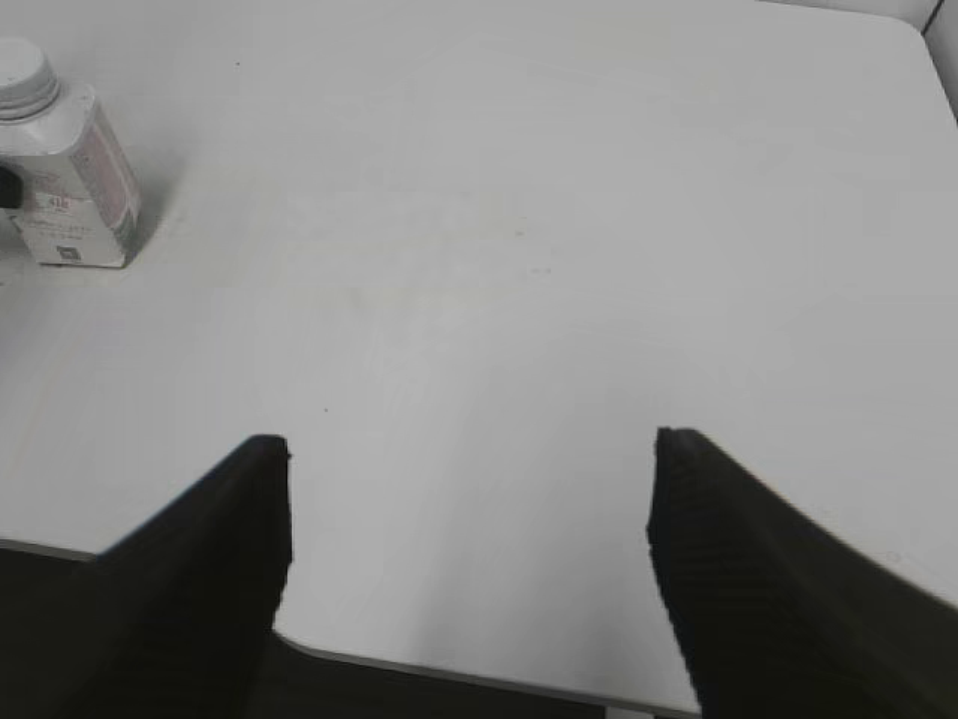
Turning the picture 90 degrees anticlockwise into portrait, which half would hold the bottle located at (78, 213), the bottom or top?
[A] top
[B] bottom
B
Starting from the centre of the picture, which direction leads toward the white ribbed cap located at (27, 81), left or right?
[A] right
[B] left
B
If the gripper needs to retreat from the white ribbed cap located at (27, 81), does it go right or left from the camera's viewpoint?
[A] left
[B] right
B
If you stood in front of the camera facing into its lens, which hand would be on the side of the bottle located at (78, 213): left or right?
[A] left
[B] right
B
